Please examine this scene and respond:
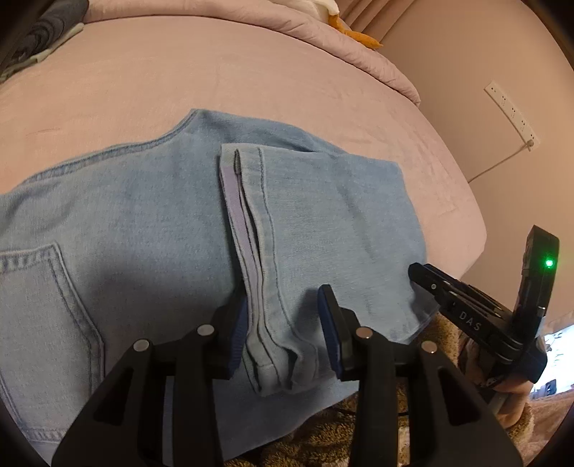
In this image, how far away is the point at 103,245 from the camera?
0.076 metres

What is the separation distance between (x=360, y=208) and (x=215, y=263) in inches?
4.60

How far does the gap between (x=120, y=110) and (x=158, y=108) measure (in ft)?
0.112

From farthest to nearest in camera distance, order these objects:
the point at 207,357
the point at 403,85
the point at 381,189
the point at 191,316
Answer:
the point at 403,85, the point at 381,189, the point at 191,316, the point at 207,357

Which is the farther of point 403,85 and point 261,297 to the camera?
point 403,85

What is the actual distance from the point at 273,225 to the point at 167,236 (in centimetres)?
5.8

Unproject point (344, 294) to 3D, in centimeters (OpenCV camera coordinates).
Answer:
(3.7, 3.7, 13.6)

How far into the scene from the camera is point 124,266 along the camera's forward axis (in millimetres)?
80

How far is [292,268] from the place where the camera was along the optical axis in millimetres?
122

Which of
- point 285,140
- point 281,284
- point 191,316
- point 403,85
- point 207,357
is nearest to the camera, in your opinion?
point 207,357

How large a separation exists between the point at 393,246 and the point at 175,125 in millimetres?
201

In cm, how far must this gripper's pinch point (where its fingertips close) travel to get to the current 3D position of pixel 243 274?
3.6

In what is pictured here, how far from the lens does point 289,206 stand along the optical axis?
132 millimetres

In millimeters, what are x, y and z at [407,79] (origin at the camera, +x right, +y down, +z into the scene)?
(490, -644, 630)

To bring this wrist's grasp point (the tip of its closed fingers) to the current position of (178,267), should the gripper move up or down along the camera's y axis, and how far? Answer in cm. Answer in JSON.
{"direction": "up", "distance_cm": 2.0}

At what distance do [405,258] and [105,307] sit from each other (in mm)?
222

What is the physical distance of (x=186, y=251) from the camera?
99mm

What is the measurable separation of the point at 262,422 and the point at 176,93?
0.806 feet

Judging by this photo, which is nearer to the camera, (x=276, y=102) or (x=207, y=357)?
(x=207, y=357)

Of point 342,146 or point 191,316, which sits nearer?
point 191,316

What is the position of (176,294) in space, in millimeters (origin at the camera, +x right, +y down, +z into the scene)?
(-51, 27, 90)

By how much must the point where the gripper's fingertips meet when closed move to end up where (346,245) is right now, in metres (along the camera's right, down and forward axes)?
(0.041, -0.029, 0.019)

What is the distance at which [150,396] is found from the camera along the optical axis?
0.144ft

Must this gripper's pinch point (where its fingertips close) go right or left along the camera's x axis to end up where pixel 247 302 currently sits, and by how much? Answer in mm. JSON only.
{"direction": "left", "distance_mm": 19}

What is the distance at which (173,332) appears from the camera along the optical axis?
83 mm

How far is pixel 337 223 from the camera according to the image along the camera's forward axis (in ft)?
0.492

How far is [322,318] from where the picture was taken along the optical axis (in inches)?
3.91
